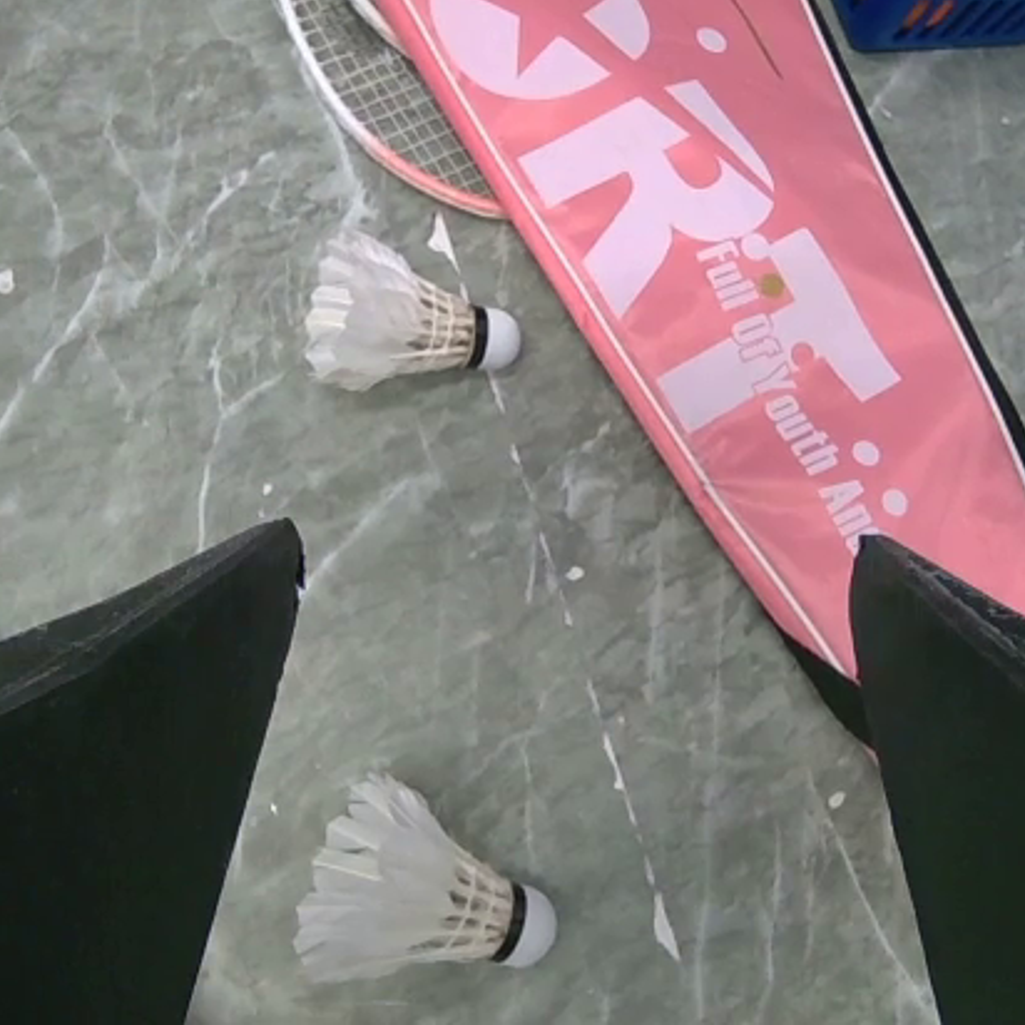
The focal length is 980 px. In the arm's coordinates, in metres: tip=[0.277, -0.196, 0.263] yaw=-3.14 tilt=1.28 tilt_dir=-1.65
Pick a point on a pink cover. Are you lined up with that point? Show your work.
Pink cover: at (595, 3)
Spot straight below the gripper: (422, 718)
Error right in the picture: about 0.047 m
Error up in the picture: about 0.322 m
Picture right, in the arm's axes = (cos(yaw), sin(yaw)) = (cos(-3.14), sin(-3.14)) = (-1.000, -0.002)
Picture up, in the arm's axes = (-sin(yaw), cos(yaw)) = (0.002, -1.000)
Move = error right * picture right + error up * picture up = 0.047 * (-1.000, -0.002) + 0.322 * (0.002, -1.000) = (-0.046, -0.322) m
New position = tip + move = (0.277, -0.196) + (-0.046, -0.322) = (0.231, -0.518) m
Distance to move = sqrt((-0.046)^2 + (-0.322)^2) = 0.325 m
Lined up (within 0.02 m)? 0.325 >= 0.02, so no
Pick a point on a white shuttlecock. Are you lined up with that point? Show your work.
White shuttlecock: at (401, 899)
Spot straight below the gripper: (422, 718)
Error right in the picture: about -0.005 m
Error up in the picture: about -0.061 m
Picture right, in the arm's axes = (cos(yaw), sin(yaw)) = (cos(-3.14), sin(-3.14)) = (-1.000, -0.002)
Picture up, in the arm's axes = (-sin(yaw), cos(yaw)) = (0.002, -1.000)
Move = error right * picture right + error up * picture up = -0.005 * (-1.000, -0.002) + (-0.061) * (0.002, -1.000) = (0.005, 0.061) m
New position = tip + move = (0.277, -0.196) + (0.005, 0.061) = (0.282, -0.135) m
Distance to move = sqrt(0.005^2 + 0.061^2) = 0.061 m
Lined up (within 0.02 m)? 0.061 >= 0.02, so no
